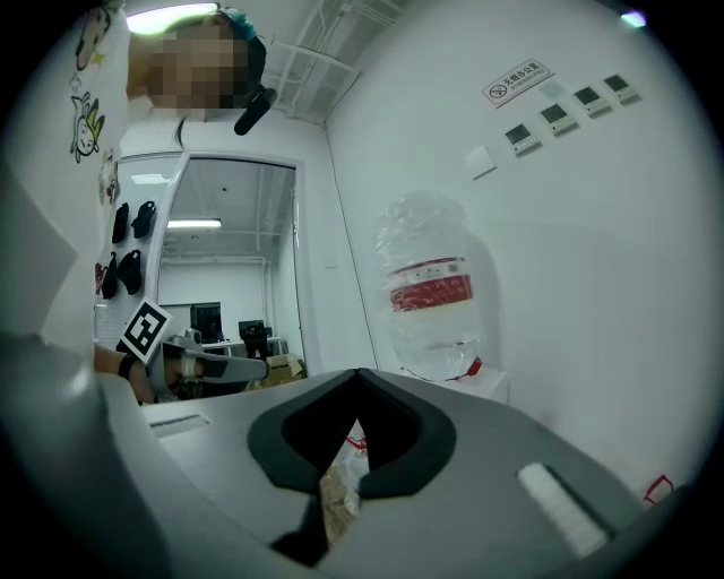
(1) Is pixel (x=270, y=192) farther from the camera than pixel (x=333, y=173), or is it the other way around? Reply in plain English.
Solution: The farther one is pixel (x=270, y=192).
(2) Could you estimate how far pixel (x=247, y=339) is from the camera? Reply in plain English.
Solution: Its depth is about 124 in.
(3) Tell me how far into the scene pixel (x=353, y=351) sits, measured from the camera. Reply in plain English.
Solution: It's 42 in away.
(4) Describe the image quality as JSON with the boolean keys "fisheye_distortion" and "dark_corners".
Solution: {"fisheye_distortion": true, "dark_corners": true}
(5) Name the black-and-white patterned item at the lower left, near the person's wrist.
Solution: A square fiducial marker
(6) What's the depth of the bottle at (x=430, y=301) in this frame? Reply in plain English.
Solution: Approximately 14 in.
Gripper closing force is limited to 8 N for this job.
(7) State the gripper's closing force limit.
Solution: 8 N
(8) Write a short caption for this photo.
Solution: Gripper's fisheye view of a white office
